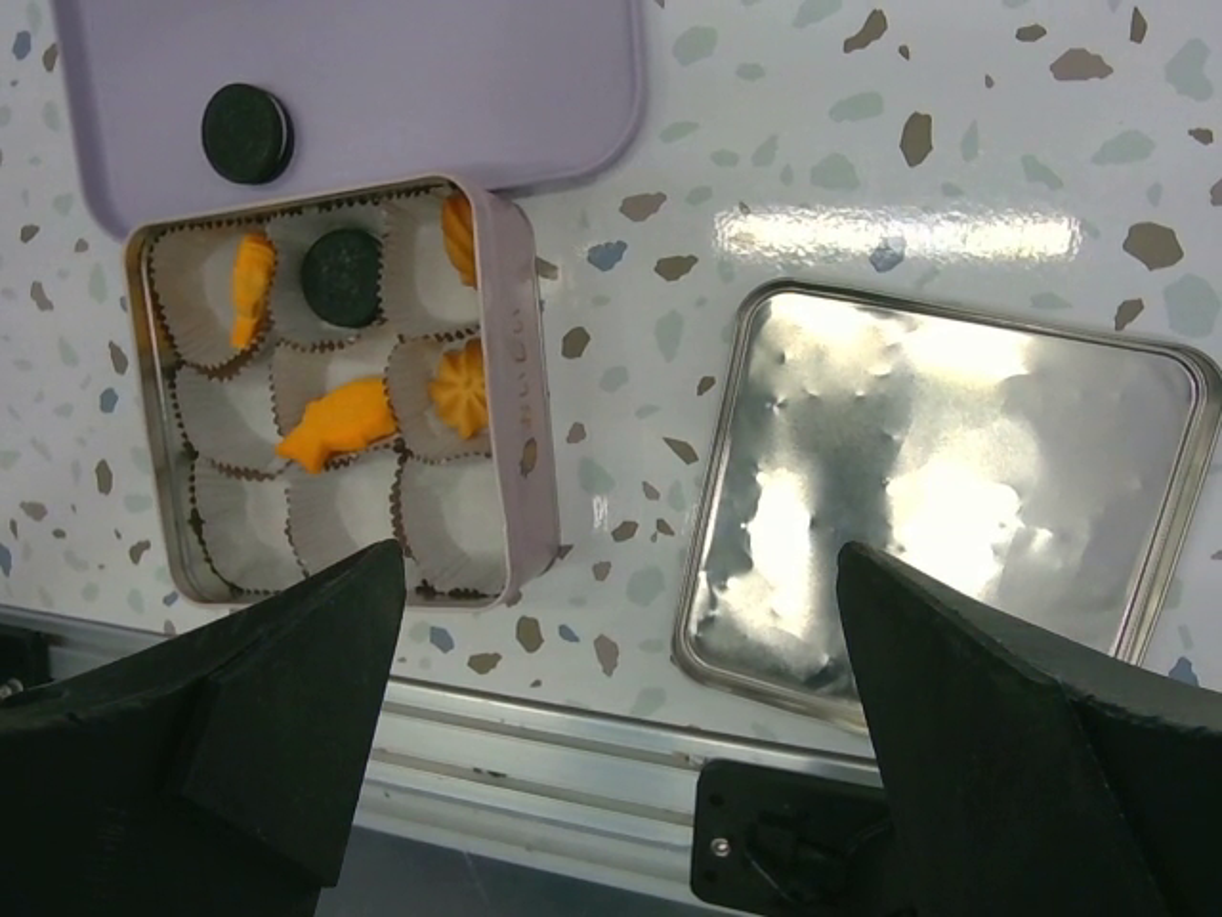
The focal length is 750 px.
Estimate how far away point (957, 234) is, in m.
0.30
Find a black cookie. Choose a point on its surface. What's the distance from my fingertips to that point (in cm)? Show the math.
Where the fingertips would meet: at (619, 561), depth ≈ 14.9 cm
Black cookie: at (249, 125), depth ≈ 36.0 cm
Ahead = object depth - fingertip depth = 36.0 - 14.9 = 21.1 cm
Right of the fingertips ≈ -18.2 cm
Down from the fingertips ≈ -18.5 cm
Total distance = √(ahead² + right² + down²) = √(21.1² + (-18.2)² + (-18.5)²) = 33.4 cm
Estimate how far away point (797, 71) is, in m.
0.31
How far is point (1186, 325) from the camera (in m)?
0.28
